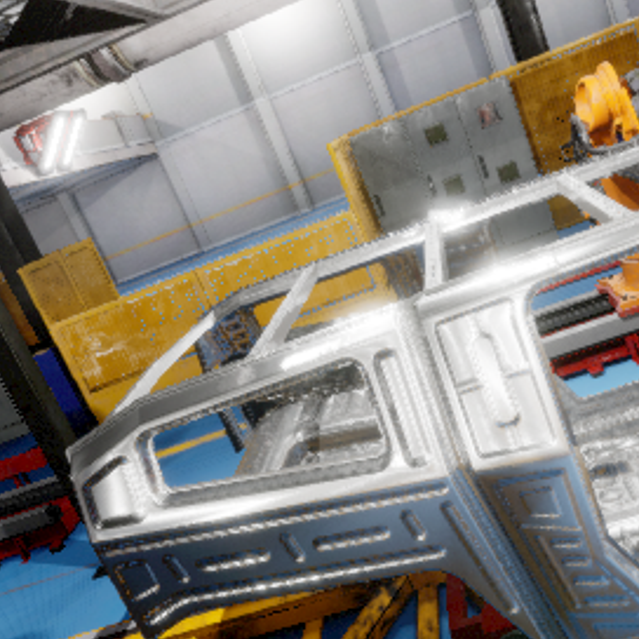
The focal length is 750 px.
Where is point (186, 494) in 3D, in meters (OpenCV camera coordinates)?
(-0.42, 0.56, 2.44)

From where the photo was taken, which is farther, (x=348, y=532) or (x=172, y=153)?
(x=172, y=153)

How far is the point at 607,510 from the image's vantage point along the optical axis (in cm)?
321

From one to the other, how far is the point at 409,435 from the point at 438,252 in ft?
2.86

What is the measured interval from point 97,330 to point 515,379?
7.83 metres

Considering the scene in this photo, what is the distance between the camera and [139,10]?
434 cm

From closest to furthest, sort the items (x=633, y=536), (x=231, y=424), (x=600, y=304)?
(x=633, y=536), (x=231, y=424), (x=600, y=304)

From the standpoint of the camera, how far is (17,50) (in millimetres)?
4901

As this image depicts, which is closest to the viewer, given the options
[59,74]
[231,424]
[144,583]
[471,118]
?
[144,583]

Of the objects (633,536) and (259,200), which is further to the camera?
(259,200)

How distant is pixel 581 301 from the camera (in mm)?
6221

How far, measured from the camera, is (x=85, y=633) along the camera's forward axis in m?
4.62

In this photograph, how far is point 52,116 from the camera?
1835cm

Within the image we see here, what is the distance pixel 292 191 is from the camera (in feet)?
87.3

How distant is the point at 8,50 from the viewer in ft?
16.1

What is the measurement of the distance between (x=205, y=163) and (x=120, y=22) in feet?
74.2

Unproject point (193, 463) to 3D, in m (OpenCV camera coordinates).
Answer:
(-1.18, 1.39, 7.30)

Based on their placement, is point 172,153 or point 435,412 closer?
point 435,412

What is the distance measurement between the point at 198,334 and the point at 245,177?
23897 millimetres

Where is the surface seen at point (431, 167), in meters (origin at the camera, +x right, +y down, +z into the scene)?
(1.43, -1.90, 9.41)

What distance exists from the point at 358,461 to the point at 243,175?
997 inches

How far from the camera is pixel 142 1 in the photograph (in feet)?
14.7

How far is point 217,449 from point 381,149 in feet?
14.2
